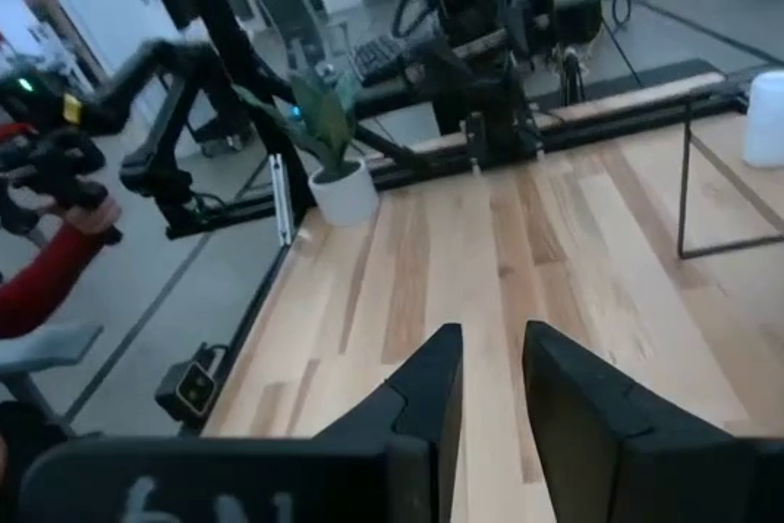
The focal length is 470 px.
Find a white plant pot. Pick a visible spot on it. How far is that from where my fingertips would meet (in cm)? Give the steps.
Where the fingertips would meet: at (494, 344), depth ≈ 10.9 cm
White plant pot: at (346, 198), depth ≈ 78.2 cm
Ahead = object depth - fingertip depth = 78.2 - 10.9 = 67.3 cm
Right of the fingertips ≈ -17.8 cm
Down from the fingertips ≈ -12.6 cm
Straight-line distance = sqrt(ahead^2 + right^2 + down^2) = sqrt(67.3^2 + (-17.8)^2 + (-12.6)^2) = 70.7 cm
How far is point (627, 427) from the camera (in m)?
0.06
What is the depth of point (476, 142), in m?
0.81
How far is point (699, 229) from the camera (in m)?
0.53
